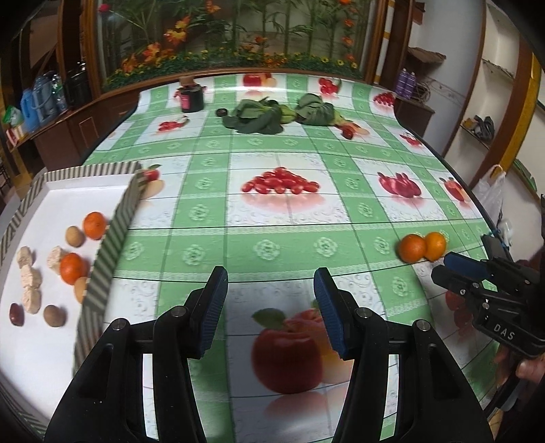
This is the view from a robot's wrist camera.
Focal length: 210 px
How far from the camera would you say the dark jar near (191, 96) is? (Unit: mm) 393 mm
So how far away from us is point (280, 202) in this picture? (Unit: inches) 9.4 in
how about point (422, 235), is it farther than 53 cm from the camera No
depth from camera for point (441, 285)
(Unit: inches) 5.3 in
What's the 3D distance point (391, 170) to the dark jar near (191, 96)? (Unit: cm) 44.4 cm
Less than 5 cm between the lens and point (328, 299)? No
